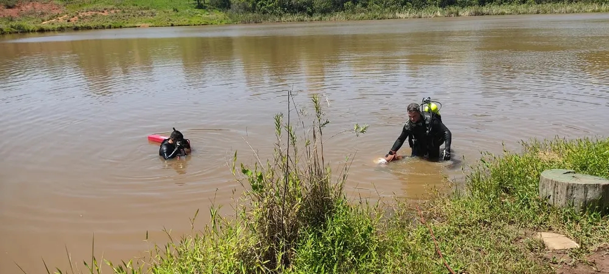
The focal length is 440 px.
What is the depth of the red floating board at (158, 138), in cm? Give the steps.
Opposite edges: (148, 135), (167, 138)
Actual size: about 36.2 cm
Size in pixels = sqrt((167 - 148)^2 + (138 - 135)^2) = 19 px
Distance from the camera = focal length * actual size / size in pixels = 440 * 36.2 / 19 = 838.3 cm
